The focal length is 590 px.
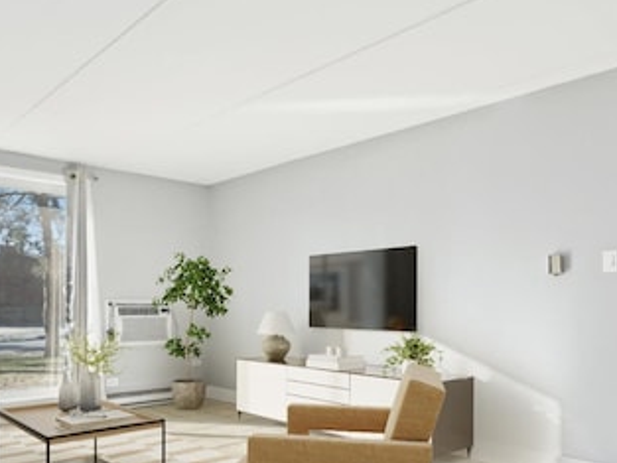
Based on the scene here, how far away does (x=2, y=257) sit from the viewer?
5.86 m

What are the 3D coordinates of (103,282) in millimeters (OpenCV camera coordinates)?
(-2192, 566, 6297)

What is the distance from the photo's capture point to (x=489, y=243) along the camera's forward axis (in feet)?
14.3

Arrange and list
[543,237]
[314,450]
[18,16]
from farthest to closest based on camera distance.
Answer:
[543,237]
[18,16]
[314,450]

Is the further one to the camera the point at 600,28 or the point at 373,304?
the point at 373,304

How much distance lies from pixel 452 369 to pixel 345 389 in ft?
2.78

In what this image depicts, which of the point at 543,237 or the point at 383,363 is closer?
the point at 543,237

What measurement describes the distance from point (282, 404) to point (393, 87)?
9.44 feet

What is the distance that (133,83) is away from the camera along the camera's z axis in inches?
160

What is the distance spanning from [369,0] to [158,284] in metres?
4.55

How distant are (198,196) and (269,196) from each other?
1.21 meters

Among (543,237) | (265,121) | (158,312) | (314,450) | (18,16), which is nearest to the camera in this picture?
(314,450)

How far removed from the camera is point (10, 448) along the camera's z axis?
452 cm

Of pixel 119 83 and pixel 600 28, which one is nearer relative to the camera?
pixel 600 28

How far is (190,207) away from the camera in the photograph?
715 centimetres

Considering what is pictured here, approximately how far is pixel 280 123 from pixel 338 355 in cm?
201

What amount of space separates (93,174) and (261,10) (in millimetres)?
3874

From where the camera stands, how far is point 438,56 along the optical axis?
363 cm

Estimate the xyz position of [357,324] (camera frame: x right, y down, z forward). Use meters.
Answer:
(0.44, 0.84, 5.24)

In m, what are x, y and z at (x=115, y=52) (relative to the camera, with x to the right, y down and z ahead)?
(-1.12, -1.02, 3.58)

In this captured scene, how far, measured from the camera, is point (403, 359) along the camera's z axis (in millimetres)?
4564

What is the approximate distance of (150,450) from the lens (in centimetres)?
442

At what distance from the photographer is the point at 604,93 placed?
151 inches
